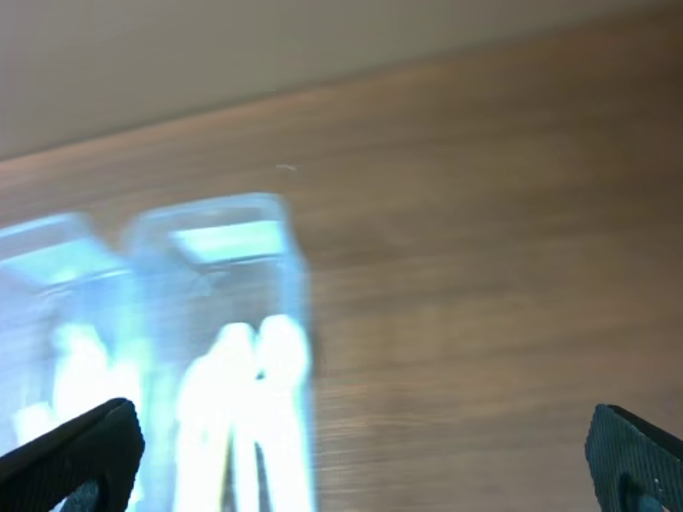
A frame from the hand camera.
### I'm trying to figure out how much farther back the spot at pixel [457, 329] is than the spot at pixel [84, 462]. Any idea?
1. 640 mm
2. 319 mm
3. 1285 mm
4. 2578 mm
2. 319 mm

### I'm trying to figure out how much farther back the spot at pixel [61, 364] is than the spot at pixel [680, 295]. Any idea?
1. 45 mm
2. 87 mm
2. 87 mm

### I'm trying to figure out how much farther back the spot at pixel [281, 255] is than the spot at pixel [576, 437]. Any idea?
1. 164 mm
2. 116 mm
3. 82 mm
2. 116 mm

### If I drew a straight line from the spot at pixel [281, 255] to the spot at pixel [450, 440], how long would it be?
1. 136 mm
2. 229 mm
2. 229 mm

